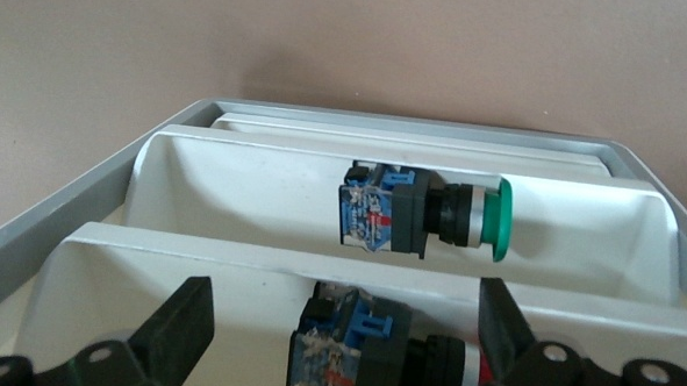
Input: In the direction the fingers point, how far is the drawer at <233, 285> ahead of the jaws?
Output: approx. 0.9 cm
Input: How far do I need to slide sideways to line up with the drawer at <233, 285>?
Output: 4.5 cm left
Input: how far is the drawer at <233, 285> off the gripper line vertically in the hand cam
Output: 0.3 cm up
